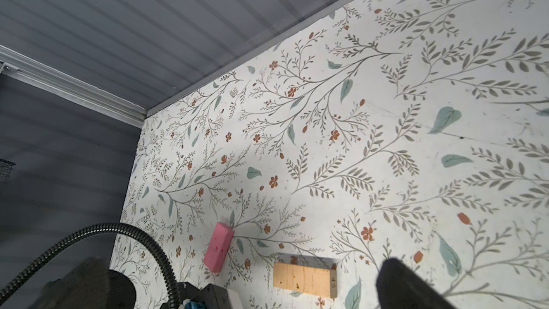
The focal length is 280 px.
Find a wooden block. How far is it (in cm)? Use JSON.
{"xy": [294, 277], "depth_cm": 31.5}
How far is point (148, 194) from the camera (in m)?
0.657
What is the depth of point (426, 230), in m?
0.256
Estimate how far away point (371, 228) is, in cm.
28.9
